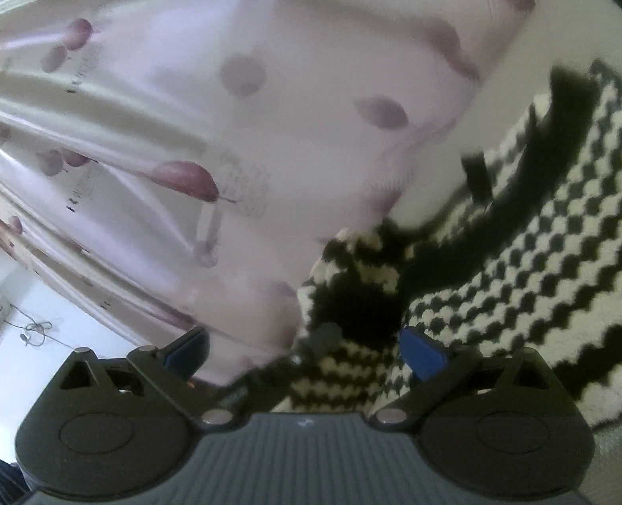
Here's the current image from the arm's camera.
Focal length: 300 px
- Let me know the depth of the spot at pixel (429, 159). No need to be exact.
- 44 cm
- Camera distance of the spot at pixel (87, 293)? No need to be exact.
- 109 cm
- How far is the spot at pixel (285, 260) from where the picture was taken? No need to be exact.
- 70 cm
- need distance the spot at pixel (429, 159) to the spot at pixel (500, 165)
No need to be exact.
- 22 cm
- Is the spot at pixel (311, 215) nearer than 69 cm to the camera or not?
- yes
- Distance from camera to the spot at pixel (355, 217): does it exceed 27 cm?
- yes
